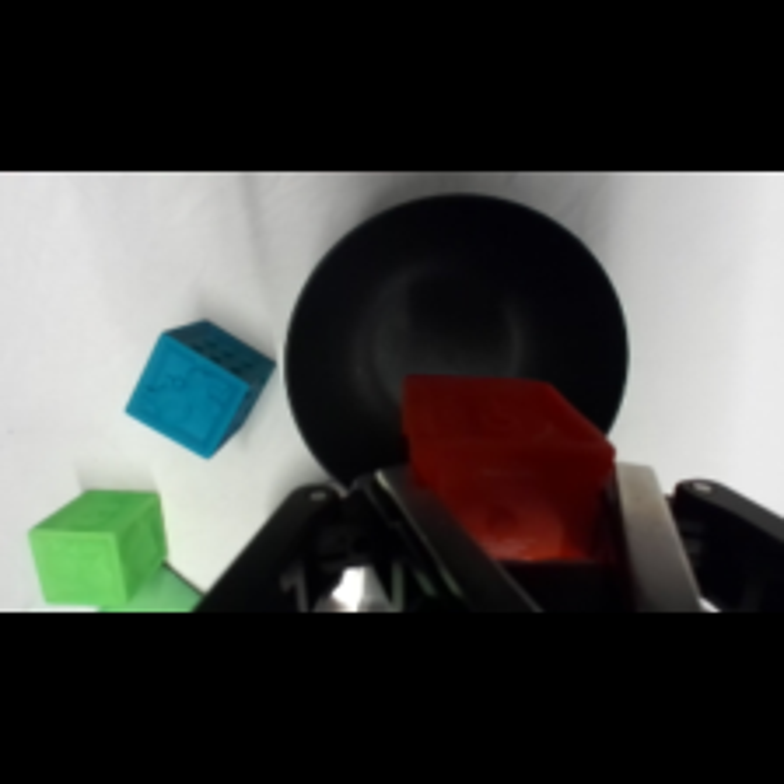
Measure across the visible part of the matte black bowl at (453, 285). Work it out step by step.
True span ≈ 16.8 cm
Opposite edges: (290, 363), (615, 293)
Apparent span = √((615 - 290)² + (363 - 293)²) = 332 px
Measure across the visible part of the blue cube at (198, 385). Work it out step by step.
True span ≈ 6.7 cm
Opposite edges: (170, 435), (227, 338)
Apparent span = √((227 - 170)² + (435 - 338)²) = 113 px
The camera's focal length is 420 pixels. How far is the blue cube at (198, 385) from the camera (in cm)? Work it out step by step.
Depth = focal length · true span / apparent span = 420 · 6.7 / 113 = 24.9 cm
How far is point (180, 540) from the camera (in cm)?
32.3
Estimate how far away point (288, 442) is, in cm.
29.8
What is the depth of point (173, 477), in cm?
30.9
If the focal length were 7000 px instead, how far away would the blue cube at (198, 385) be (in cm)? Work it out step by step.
Depth = focal length · true span / apparent span = 7000 · 6.7 / 113 = 415.0 cm
